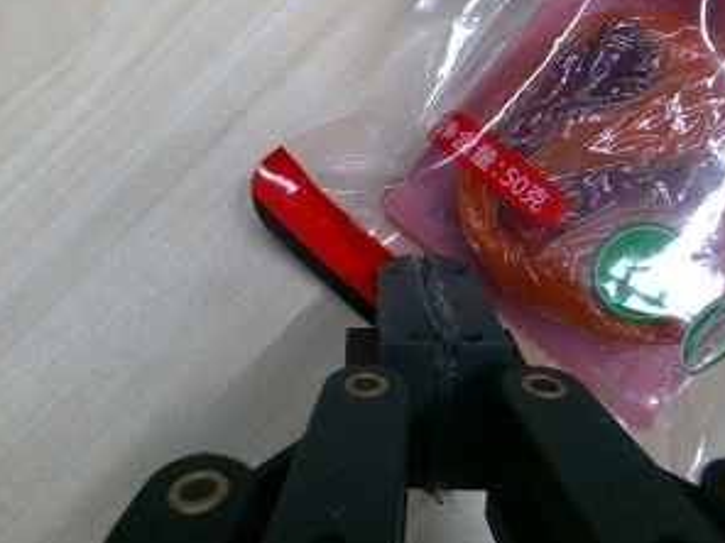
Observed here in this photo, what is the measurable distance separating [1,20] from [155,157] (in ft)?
0.17

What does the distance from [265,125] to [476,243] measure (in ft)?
0.19

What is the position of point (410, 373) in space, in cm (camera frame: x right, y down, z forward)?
(0.7, 1.5, 7.7)

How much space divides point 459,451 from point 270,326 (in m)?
0.05

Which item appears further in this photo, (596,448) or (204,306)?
(204,306)

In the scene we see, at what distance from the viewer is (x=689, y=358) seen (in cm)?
9.6

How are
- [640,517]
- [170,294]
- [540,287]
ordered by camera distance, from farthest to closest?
1. [170,294]
2. [540,287]
3. [640,517]

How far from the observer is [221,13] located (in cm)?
13.2

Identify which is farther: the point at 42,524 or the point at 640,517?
the point at 42,524

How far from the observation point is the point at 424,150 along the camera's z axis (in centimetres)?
10.6

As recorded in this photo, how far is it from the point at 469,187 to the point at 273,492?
64 millimetres

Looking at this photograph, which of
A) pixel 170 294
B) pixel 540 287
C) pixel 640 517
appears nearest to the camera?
pixel 640 517

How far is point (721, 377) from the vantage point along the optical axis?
0.10m

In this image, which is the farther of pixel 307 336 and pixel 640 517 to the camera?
pixel 307 336

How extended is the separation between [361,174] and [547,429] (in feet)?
0.23

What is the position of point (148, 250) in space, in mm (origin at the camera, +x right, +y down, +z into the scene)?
(-47, -5, 117)

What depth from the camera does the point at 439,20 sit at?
134mm

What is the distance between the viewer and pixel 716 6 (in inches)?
3.92

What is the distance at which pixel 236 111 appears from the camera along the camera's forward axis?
0.413 feet

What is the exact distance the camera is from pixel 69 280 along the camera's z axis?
115 mm

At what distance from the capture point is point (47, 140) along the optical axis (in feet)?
0.40

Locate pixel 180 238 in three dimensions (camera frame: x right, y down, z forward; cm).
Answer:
(-4.0, -0.7, 11.8)

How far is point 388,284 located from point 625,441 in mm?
44
